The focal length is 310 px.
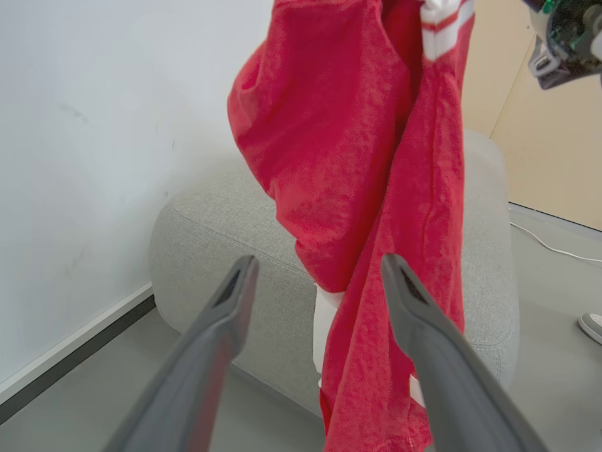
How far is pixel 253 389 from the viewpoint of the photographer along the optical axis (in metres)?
0.596

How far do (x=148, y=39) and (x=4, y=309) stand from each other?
17.80 inches

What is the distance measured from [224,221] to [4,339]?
36.2 cm

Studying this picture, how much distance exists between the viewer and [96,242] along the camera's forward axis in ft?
1.724

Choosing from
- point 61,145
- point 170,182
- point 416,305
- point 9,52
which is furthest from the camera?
point 170,182

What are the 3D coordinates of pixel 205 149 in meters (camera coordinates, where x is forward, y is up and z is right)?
(0.684, 0.168, -0.207)

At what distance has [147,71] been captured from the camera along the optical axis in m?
0.508

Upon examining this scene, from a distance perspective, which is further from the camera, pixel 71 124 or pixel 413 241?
pixel 71 124

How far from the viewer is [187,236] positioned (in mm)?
486

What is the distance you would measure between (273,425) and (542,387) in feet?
1.897

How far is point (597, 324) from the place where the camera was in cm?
73.1

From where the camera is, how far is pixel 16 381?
46.6cm

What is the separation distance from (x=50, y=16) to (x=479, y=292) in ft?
2.095

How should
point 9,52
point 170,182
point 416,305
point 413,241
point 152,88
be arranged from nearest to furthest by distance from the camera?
point 416,305, point 413,241, point 9,52, point 152,88, point 170,182

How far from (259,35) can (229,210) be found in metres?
0.459

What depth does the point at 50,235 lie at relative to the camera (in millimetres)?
455

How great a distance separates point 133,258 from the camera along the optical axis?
0.606 metres

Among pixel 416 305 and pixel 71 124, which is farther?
pixel 71 124

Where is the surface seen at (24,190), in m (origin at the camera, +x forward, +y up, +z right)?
(0.409, 0.047, -0.365)

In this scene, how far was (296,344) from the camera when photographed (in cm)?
40.0

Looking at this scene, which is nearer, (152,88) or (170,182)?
(152,88)

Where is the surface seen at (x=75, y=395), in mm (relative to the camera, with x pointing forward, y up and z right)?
(542, -307, -409)

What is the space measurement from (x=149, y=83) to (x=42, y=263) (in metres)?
0.327
